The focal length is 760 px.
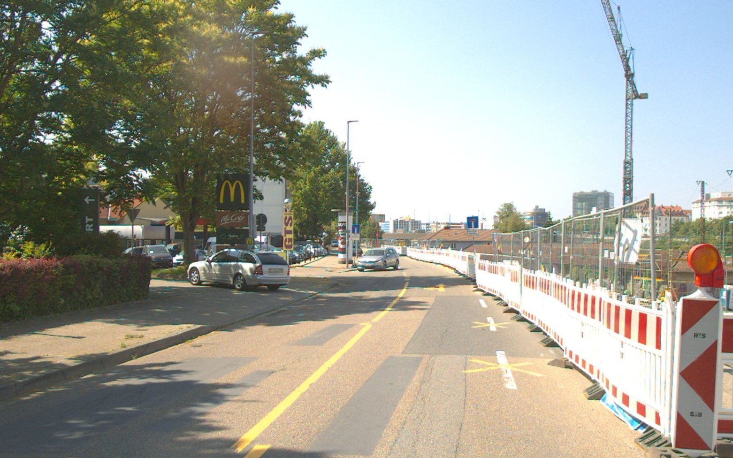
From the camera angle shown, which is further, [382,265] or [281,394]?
[382,265]

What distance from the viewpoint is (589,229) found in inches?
464

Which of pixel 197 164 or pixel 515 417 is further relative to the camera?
pixel 197 164

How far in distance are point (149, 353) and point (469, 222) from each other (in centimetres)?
2916

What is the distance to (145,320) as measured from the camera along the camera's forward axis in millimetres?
15634

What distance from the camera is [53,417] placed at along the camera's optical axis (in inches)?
280

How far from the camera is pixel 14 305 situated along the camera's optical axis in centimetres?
1369

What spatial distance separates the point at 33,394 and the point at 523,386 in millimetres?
5471

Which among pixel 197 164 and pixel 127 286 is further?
pixel 197 164

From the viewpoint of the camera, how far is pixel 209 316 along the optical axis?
1725cm

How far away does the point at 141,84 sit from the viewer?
81.1 ft

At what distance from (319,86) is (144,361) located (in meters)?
29.5

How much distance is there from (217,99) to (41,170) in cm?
1673

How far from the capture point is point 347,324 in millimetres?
15812

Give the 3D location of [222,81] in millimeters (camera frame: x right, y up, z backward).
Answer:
(-6193, 6038, -32770)

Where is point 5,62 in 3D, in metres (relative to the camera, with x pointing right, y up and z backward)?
(-9.25, 4.07, -19.51)

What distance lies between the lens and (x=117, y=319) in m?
15.7

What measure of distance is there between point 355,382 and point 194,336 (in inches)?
226

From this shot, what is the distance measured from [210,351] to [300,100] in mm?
25837

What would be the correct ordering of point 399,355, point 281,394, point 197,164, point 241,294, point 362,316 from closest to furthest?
point 281,394
point 399,355
point 362,316
point 241,294
point 197,164

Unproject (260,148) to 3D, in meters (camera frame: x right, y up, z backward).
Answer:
(-4.77, 3.46, -34.27)

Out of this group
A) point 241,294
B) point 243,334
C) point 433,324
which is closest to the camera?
point 243,334

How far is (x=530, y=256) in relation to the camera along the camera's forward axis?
19.5 metres
